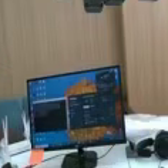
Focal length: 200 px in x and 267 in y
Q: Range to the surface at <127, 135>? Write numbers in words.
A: One hundred fourteen centimetres
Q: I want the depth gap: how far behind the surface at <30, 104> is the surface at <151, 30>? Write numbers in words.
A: One hundred forty-two centimetres
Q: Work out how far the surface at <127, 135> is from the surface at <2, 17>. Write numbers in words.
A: Two hundred thirty-two centimetres
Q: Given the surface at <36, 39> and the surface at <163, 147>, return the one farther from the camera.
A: The surface at <36, 39>
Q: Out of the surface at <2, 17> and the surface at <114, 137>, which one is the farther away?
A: The surface at <2, 17>
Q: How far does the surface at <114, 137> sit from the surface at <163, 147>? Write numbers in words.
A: Twenty-five centimetres
